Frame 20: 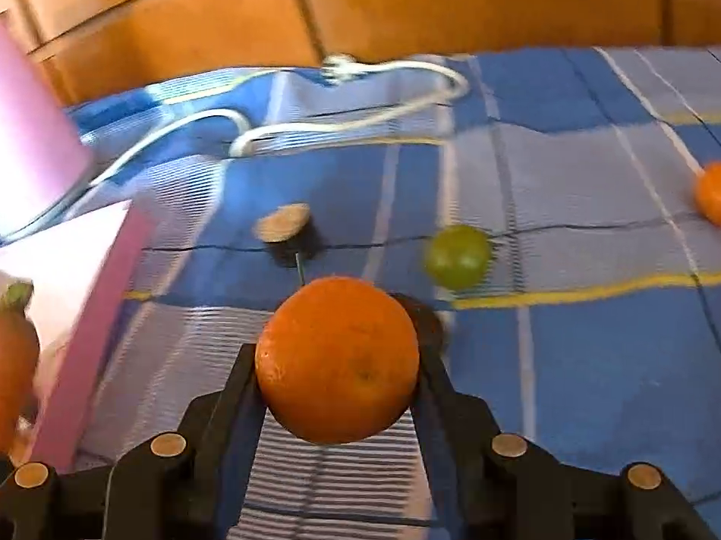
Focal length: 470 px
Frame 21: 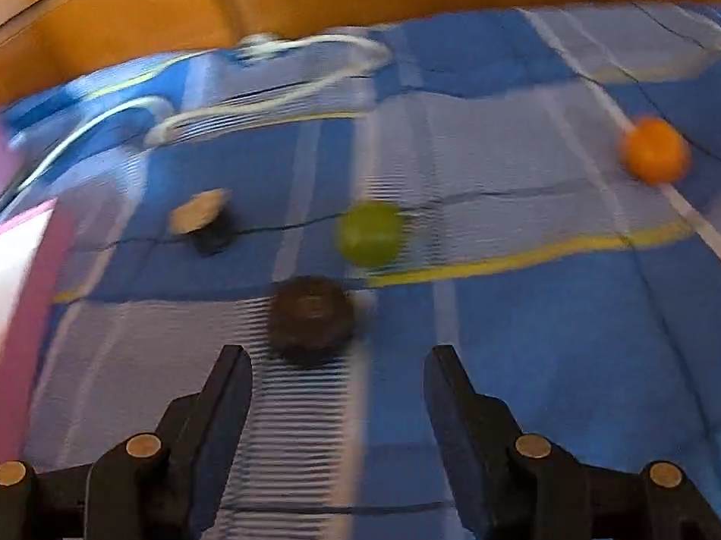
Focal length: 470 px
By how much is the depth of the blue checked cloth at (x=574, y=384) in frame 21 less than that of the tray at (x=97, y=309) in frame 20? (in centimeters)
9.2
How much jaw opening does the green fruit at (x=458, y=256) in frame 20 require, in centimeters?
3.4
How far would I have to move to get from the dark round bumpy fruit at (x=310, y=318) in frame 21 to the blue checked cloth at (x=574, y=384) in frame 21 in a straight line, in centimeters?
10.8
